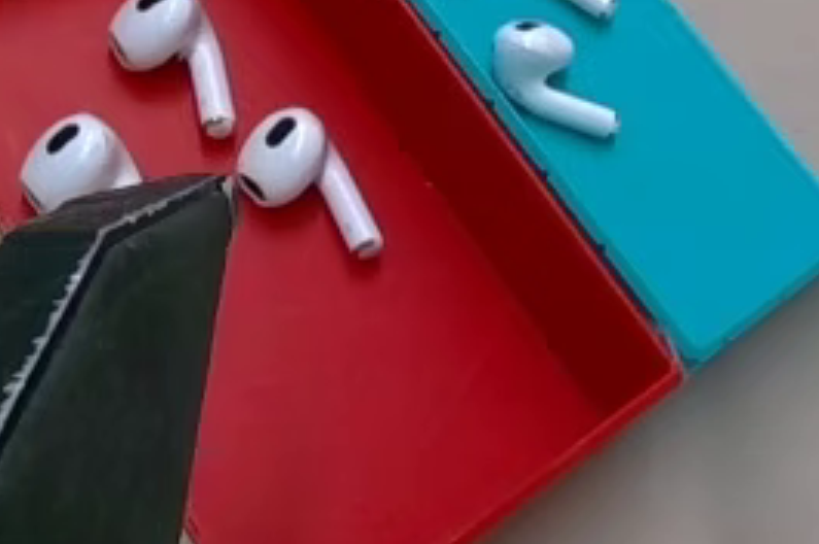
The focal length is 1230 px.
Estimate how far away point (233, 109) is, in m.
0.228
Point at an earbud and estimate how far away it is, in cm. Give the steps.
Location: (530, 51)
Opposite edges: (510, 22), (578, 132)
Size in pixels = √((578 − 510)² + (132 − 22)²) = 129 px
True size ≈ 2.6 cm
Distance = focal length × true size ÷ size in pixels = 1230 × 2.6 ÷ 129 = 24.8 cm
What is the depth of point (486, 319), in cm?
22.4
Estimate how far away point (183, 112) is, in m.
0.226
